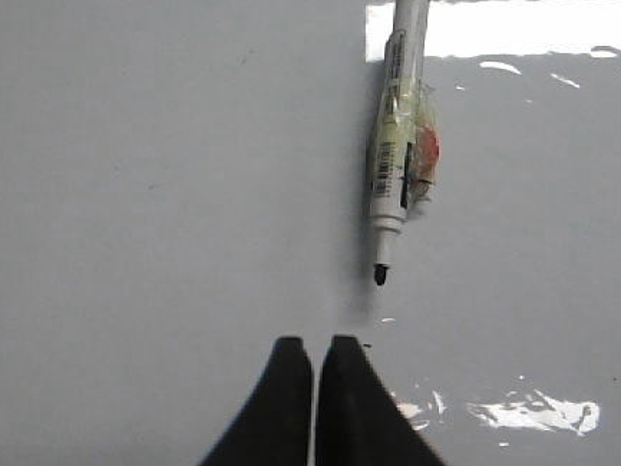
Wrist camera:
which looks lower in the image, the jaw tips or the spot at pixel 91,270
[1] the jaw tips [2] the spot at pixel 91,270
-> [1] the jaw tips
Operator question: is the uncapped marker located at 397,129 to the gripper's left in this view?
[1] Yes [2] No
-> [2] No
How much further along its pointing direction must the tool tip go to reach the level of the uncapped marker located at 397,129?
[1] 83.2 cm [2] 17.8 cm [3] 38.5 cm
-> [2] 17.8 cm
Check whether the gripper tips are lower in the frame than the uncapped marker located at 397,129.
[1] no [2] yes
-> [2] yes
